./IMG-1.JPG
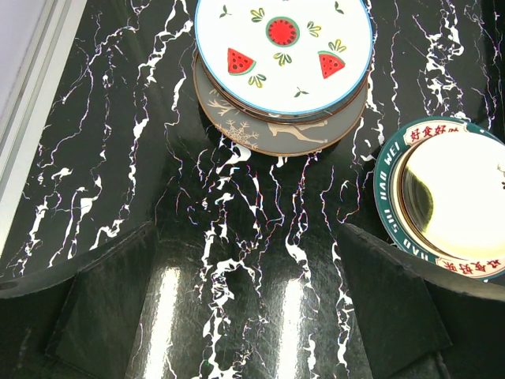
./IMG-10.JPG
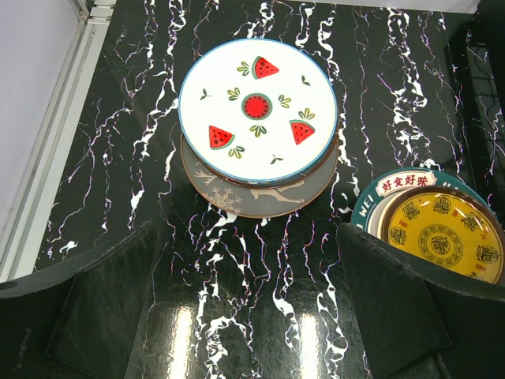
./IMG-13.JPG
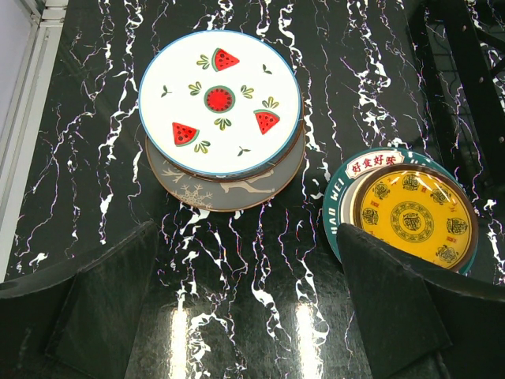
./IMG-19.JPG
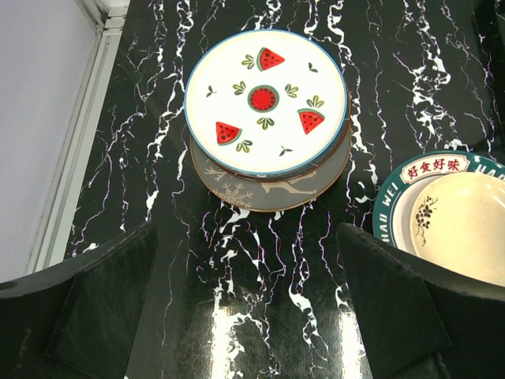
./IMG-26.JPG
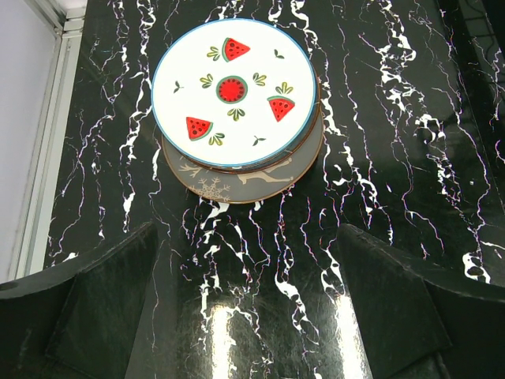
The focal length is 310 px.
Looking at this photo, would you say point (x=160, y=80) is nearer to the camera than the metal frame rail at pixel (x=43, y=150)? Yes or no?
Yes.

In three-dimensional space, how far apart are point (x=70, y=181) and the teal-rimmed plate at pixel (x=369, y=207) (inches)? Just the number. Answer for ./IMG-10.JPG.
16.2

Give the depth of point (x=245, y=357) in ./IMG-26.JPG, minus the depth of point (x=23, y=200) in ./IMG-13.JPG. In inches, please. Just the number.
-2.4

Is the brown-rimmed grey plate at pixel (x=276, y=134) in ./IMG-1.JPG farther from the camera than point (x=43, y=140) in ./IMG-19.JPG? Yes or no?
No.

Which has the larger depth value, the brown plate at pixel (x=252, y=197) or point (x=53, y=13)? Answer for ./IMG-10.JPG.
point (x=53, y=13)

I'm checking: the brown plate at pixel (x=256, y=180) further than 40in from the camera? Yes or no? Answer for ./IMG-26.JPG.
No.

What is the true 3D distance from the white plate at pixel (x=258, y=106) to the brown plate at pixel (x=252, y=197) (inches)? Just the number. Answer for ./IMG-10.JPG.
4.8

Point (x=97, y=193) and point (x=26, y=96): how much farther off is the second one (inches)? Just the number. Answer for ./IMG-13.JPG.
2.7

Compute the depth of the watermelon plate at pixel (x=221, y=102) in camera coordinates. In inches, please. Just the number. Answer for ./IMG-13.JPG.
15.9

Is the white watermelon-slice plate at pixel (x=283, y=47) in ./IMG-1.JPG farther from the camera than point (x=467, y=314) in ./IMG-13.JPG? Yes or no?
Yes.

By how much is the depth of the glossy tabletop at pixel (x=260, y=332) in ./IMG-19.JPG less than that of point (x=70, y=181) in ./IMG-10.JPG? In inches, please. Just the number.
2.7

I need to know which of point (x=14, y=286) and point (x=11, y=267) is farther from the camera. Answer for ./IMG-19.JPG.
point (x=11, y=267)

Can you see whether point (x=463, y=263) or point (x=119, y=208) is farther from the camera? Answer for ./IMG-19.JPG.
point (x=119, y=208)

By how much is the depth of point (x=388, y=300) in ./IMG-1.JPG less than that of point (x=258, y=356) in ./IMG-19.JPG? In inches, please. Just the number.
9.9

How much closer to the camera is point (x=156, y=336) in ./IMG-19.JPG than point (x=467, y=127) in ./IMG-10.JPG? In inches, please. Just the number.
4.2

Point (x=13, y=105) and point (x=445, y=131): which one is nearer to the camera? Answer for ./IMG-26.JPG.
point (x=445, y=131)

